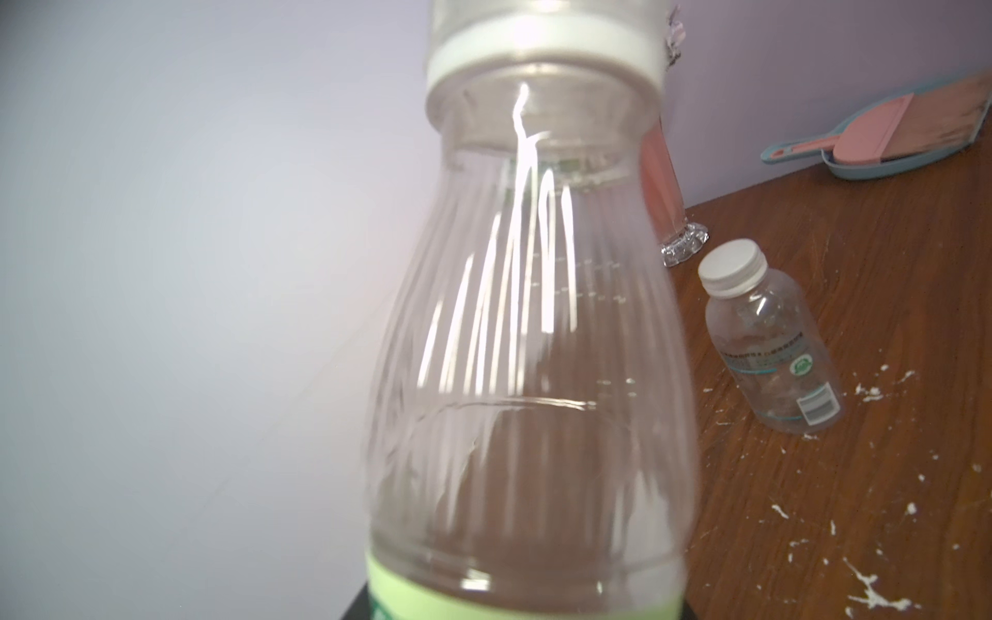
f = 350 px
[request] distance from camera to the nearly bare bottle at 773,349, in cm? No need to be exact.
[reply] Around 26 cm.
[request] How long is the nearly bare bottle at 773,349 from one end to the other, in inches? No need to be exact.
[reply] Looks like 7 in.
